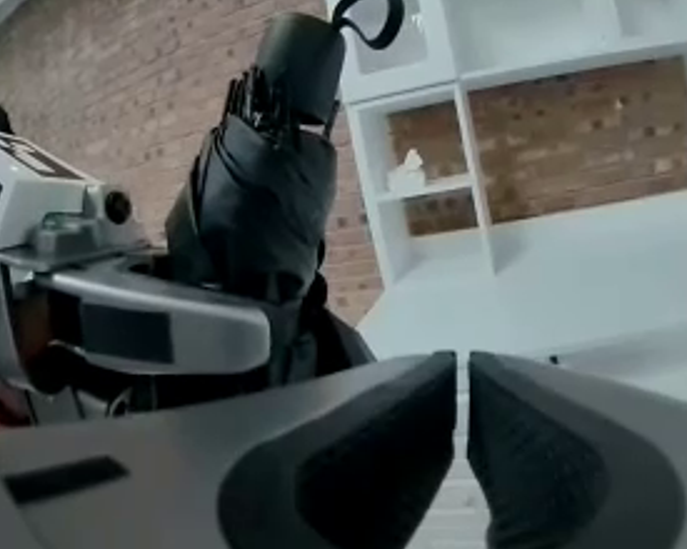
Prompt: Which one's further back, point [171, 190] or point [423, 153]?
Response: point [171, 190]

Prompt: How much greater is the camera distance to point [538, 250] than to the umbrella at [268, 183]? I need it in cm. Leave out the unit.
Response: 81.4

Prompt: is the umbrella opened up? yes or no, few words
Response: No, it's folded up

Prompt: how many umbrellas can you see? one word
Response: One

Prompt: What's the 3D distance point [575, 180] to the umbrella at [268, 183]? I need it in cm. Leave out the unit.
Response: 117.2

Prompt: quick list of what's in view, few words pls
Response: Folded umbrella, gripper fingers, white shelving, brick wall

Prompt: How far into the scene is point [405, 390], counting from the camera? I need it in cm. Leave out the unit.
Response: 10.1

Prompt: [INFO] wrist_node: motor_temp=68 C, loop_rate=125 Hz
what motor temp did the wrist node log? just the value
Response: 68 C

